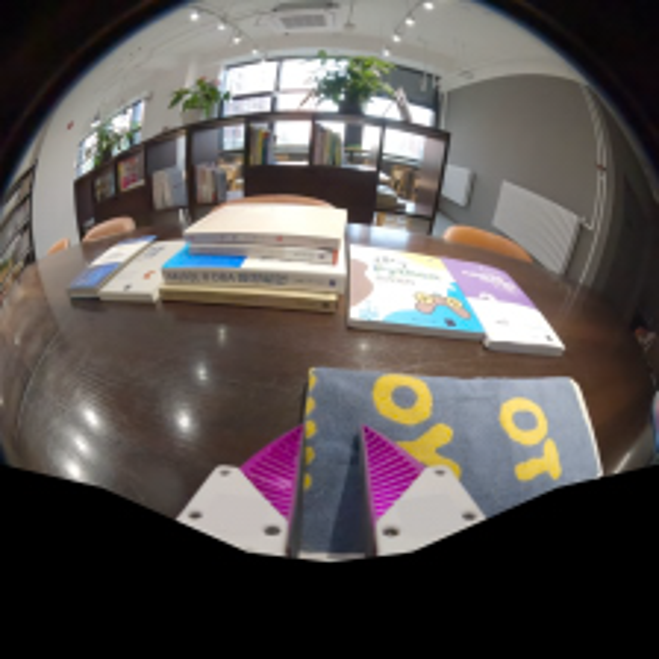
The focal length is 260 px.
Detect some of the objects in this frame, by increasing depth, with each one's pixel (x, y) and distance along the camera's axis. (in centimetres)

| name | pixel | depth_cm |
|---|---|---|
| thick book | [513, 442] | 17.3 |
| thick book | [183, 269] | 30.3 |
| thick book | [310, 301] | 31.8 |
| thick book | [289, 254] | 31.9 |
| thick book | [319, 228] | 32.6 |
| thick book | [510, 319] | 32.8 |
| thick book | [139, 280] | 33.4 |
| thick book | [407, 292] | 35.7 |
| orange chair | [483, 239] | 69.3 |
| dark wooden bookshelf | [248, 183] | 123.4 |
| white radiator | [457, 180] | 359.3 |

